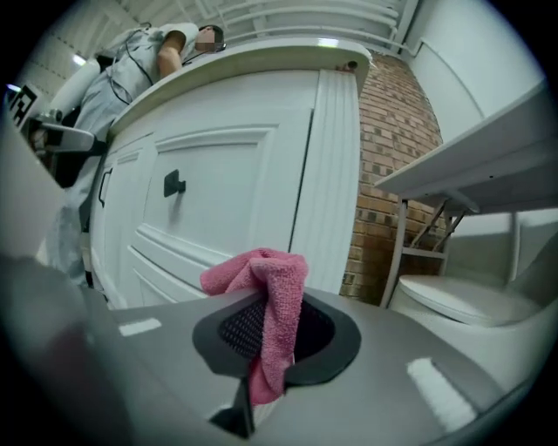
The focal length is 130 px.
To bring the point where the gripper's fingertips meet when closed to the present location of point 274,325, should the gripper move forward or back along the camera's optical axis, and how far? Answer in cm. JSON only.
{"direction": "back", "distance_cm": 3.4}

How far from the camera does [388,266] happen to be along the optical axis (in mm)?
513

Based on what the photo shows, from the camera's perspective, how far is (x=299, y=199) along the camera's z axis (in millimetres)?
117

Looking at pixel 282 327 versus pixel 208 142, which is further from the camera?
pixel 208 142

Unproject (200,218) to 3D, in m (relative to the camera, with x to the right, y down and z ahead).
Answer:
(-0.091, -0.003, 0.138)

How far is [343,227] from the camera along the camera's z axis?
0.109 meters

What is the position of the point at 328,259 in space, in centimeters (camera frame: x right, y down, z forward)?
(4.2, 3.4, 11.0)

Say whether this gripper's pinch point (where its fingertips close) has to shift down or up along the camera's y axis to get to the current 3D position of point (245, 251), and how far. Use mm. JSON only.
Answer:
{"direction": "up", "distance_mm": 23}

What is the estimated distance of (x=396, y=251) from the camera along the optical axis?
40.2cm

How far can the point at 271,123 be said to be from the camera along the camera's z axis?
123 mm

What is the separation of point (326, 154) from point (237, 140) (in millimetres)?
97

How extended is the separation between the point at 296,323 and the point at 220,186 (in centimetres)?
14.3

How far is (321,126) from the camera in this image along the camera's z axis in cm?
11.5

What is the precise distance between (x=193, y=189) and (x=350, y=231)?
0.585 feet

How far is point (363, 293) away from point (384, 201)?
45.2cm

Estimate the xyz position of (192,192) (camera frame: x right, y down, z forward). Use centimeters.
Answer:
(-10.8, -3.5, 14.2)

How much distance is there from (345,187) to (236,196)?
10.5 cm

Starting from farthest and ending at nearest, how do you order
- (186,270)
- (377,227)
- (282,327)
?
(377,227) → (186,270) → (282,327)

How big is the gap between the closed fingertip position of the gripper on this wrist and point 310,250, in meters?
0.043

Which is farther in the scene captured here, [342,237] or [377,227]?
[377,227]

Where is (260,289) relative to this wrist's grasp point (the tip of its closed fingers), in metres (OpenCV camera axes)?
(-0.007, -0.004, -0.020)

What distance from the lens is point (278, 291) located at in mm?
73

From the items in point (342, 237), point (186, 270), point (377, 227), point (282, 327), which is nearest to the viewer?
point (282, 327)

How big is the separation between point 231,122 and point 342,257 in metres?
0.191

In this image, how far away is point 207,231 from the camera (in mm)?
135

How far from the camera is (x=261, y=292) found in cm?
8.3

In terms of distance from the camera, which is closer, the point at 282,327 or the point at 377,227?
the point at 282,327
